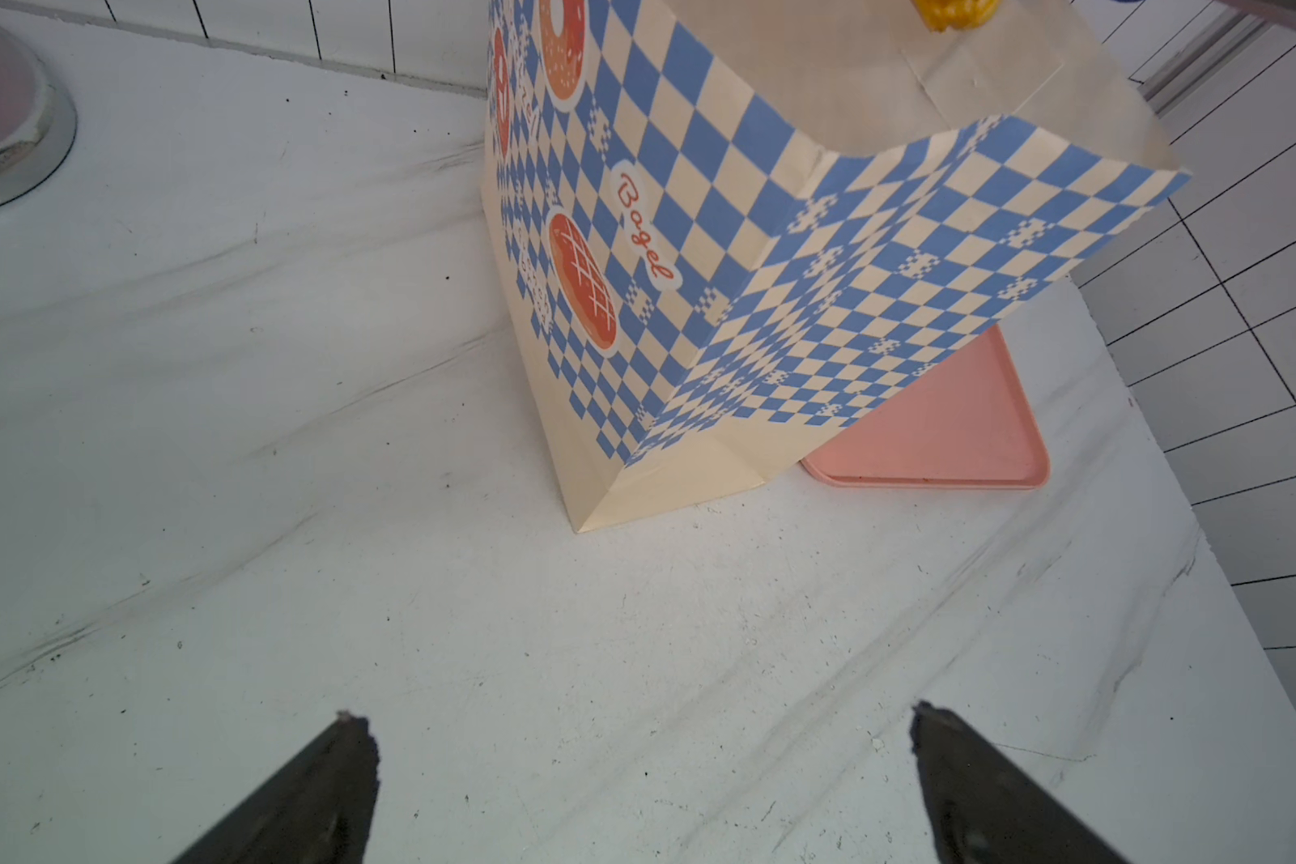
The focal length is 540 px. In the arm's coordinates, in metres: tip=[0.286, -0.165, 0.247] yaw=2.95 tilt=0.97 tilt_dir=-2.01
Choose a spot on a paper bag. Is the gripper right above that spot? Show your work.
Paper bag: at (789, 185)
Where the gripper would land: (481, 721)
Error right in the image ≈ 0.029 m
Error up in the image ≈ 0.103 m
Image right, in the arm's axes = (cos(yaw), sin(yaw)) = (cos(2.95), sin(2.95)) = (-0.982, 0.190)
Image up, in the arm's axes = (-sin(yaw), cos(yaw)) = (-0.190, -0.982)
Move = error right × image right + error up × image up = 0.029 × (-0.982, 0.190) + 0.103 × (-0.190, -0.982) = (-0.048, -0.096) m
Target = tip + move = (0.286, -0.165) + (-0.048, -0.096) = (0.238, -0.261) m
Length of the move = √((-0.048)² + (-0.096)²) = 0.107 m
Lined up (within 0.02 m)? 0.107 ≥ 0.02, so no
